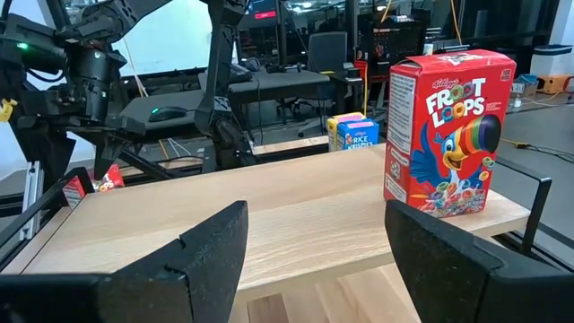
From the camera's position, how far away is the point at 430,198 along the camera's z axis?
228 millimetres

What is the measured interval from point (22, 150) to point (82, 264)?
1.650ft

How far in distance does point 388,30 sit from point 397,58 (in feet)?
0.78

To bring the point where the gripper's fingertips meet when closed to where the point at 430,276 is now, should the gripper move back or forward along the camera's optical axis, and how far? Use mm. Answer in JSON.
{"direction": "back", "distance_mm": 32}

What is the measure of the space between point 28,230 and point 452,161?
69.1 centimetres

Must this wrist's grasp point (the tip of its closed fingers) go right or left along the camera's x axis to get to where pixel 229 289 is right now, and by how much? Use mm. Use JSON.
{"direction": "left", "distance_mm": 29}

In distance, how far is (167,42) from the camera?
3.13 m

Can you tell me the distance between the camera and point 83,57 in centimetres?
44.7

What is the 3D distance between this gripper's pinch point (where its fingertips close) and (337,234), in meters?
0.13

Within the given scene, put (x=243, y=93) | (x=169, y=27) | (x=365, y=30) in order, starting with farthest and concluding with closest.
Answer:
(x=169, y=27), (x=365, y=30), (x=243, y=93)

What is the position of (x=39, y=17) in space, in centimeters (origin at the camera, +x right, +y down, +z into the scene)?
(-246.6, -139.8, 279.2)

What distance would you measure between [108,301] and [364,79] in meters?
2.70

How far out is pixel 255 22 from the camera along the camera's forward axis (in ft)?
3.73

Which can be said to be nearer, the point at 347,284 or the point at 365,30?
the point at 347,284

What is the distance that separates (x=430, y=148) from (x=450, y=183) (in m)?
0.04

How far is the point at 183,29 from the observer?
3.12m

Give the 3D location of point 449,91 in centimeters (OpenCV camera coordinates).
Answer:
(10.7, -4.8, 19.8)

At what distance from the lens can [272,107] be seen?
360.0cm

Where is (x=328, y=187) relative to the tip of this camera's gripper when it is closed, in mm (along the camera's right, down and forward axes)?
(26, 9, 194)

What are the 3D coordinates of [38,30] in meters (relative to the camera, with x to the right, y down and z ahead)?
(-0.366, -0.189, 0.413)

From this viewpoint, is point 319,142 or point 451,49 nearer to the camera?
point 319,142

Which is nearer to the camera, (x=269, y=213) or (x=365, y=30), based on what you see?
(x=269, y=213)

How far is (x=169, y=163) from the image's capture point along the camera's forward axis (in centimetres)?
80.2

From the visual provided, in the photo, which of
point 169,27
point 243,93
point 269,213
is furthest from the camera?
point 169,27

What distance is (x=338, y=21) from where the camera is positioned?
10.916 ft

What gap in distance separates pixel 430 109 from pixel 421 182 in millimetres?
56

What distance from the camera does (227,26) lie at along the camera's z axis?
59.6 centimetres
